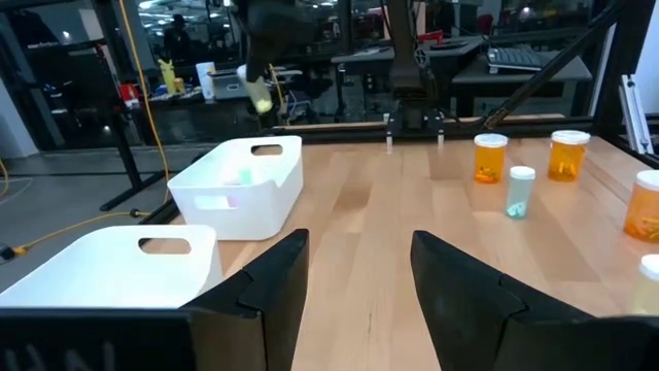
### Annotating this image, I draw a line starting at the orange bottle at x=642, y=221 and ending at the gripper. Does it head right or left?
Left.

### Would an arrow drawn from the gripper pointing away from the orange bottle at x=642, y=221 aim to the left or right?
Left.

